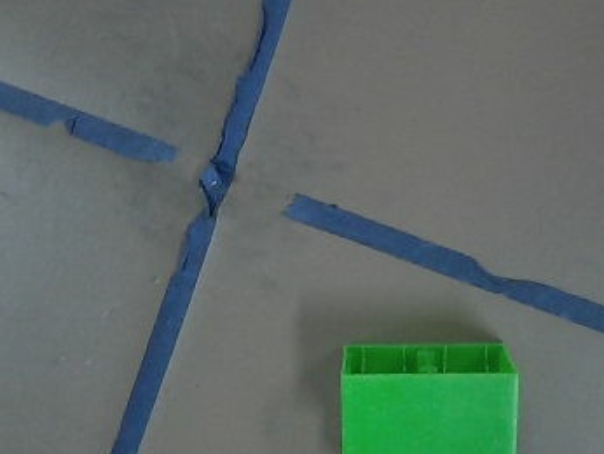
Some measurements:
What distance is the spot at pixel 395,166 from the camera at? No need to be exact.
30 cm.

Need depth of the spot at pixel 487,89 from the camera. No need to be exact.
29 cm.

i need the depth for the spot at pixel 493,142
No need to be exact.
30 cm.

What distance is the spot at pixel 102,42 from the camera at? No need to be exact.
30 cm.

